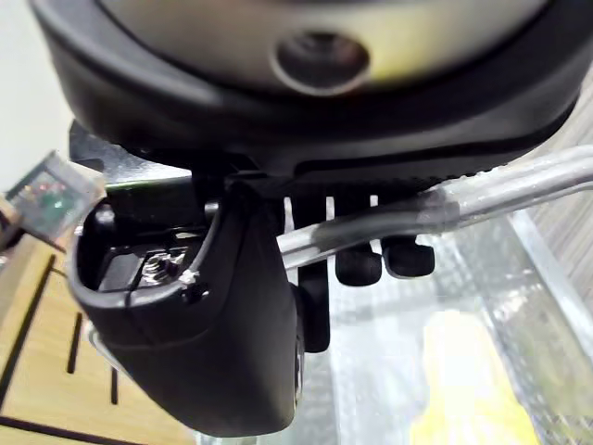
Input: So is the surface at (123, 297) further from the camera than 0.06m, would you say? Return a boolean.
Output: false
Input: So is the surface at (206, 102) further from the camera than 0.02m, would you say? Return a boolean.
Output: true
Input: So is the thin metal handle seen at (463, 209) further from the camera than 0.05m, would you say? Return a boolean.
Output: true
